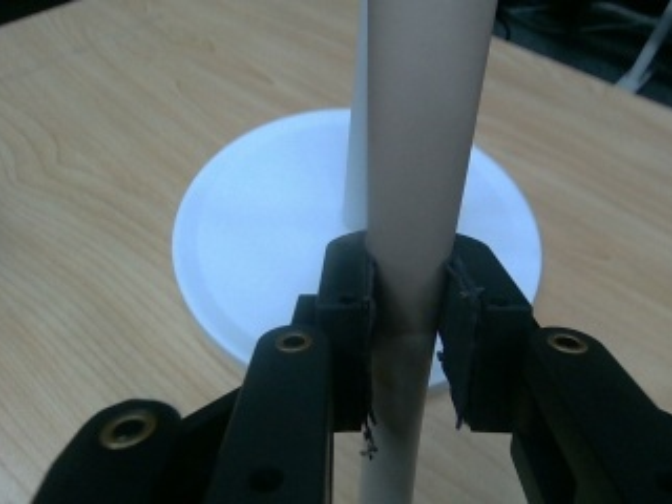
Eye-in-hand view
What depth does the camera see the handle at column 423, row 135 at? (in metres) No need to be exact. Maybe 0.07 m.
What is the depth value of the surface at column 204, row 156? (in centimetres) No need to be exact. The depth is 31 cm.
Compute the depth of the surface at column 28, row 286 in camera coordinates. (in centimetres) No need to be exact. Somewhere near 25 cm.
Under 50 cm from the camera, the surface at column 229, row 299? yes
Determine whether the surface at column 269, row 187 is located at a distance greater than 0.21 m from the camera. yes
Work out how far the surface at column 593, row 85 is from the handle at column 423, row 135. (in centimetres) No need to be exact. roughly 39 cm
